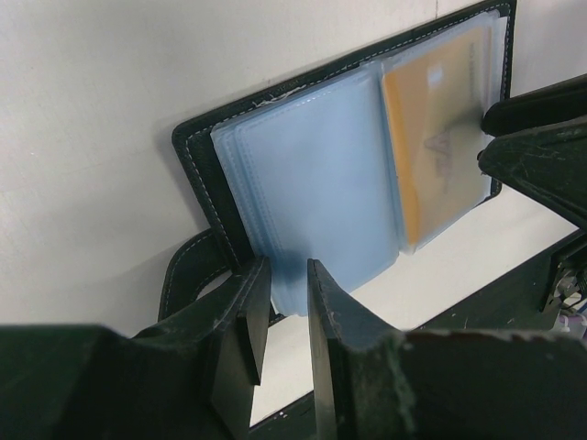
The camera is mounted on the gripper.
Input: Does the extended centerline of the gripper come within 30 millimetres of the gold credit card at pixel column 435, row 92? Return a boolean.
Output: False
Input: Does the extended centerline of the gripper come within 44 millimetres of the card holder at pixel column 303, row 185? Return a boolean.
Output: True
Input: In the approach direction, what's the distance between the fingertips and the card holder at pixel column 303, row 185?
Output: I'd say 1.6 centimetres.
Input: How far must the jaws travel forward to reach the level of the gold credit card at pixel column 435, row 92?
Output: Estimated 5.4 centimetres.
